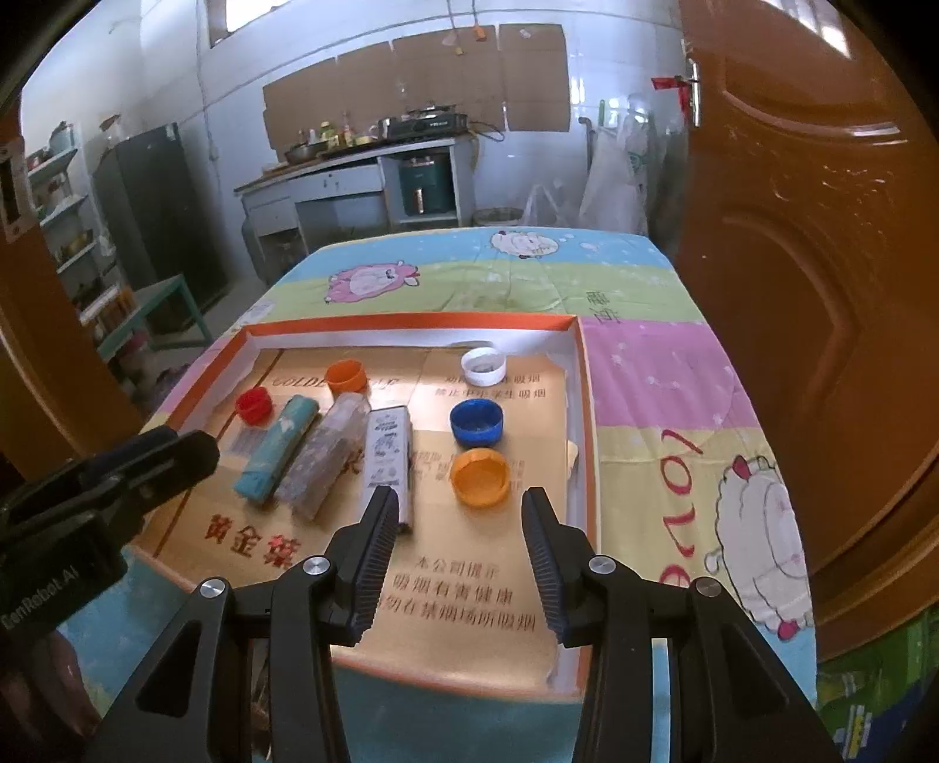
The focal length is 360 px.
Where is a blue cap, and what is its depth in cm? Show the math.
Position in the image: (474, 422)
Opposite edges: (450, 423), (503, 423)
Size in the image = 503 - 450 = 53 px
Real size ≈ 3.0 cm
Depth = focal length * real size / size in the image = 360 * 3.0 / 53 = 20.4 cm
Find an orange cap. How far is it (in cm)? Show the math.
Position in the image: (480, 470)
Opposite edges: (450, 478), (509, 478)
Size in the image = 509 - 450 = 59 px
Real size ≈ 3.0 cm
Depth = focal length * real size / size in the image = 360 * 3.0 / 59 = 18.3 cm
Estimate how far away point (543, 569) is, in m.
0.09
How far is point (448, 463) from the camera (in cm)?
19.9
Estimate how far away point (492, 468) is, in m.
0.18
